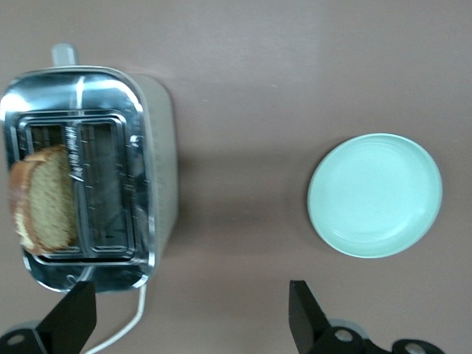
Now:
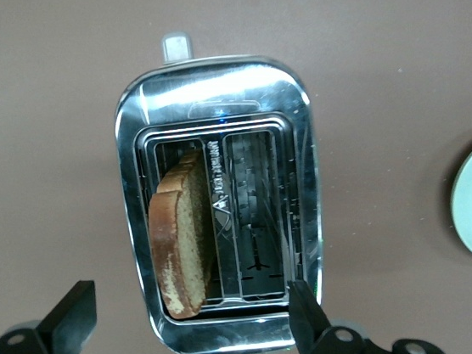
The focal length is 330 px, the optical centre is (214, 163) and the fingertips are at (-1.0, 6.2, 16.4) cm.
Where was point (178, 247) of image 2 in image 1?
[29, 198]
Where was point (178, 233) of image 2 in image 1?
[31, 189]
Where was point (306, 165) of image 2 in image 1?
[136, 150]
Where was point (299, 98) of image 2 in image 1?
[129, 101]
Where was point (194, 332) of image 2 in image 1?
[57, 271]
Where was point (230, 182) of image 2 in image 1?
[86, 158]
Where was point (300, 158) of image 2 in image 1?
[132, 144]
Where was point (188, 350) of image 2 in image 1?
[53, 285]
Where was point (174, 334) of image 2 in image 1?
[42, 272]
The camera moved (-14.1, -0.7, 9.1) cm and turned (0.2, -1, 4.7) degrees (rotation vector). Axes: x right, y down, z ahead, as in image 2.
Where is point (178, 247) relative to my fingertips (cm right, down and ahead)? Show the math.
Same point in image 1: (29, 198)
Lens distortion: small
With the camera's turn undone = (29, 198) rotated by (-0.2, 1, -4.7) degrees = (40, 214)
Parallax in x = 40 - 178 = -138 px
Pixels from centre = 40 - 214 = -174 px
Depth = (focal length · move right - pixels from centre · move ahead) / parallax = (330 · (-14.1) - (-174) · 9.1) / (-138) = (-4653 - (-1583.4)) / (-138) = -3069.6 / (-138) = 22.2 cm
Right of the camera = (x - centre x) · depth / focal length = (178 - 214) · 22.2 / 330 = -2.4 cm
Down from the camera = (y - centre y) · depth / focal length = (247 - 163) · 22.2 / 330 = 5.7 cm
From the fingertips = (right, down, depth) - fingertips = (-2.4, 5.7, 22.2) - (-1.0, 6.2, 16.4) = (-1.4, -0.5, 5.8) cm
If I closed now, would that point be between the fingertips? no
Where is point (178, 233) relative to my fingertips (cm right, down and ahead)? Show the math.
Same point in image 1: (31, 189)
Lens distortion: small
With the camera's turn undone = (31, 189) rotated by (-0.2, 1, -4.7) degrees = (41, 204)
Parallax in x = 41 - 178 = -137 px
Pixels from centre = 41 - 214 = -173 px
Depth = (focal length · move right - pixels from centre · move ahead) / parallax = (330 · (-14.1) - (-173) · 9.1) / (-137) = (-4653 - (-1574.3)) / (-137) = -3078.7 / (-137) = 22.5 cm
Right of the camera = (x - centre x) · depth / focal length = (178 - 214) · 22.5 / 330 = -2.5 cm
Down from the camera = (y - centre y) · depth / focal length = (233 - 163) · 22.5 / 330 = 4.8 cm
From the fingertips = (right, down, depth) - fingertips = (-2.5, 4.8, 22.5) - (-1.0, 6.2, 16.4) = (-1.5, -1.4, 6.1) cm
If I closed now, would that point be between the fingertips? no
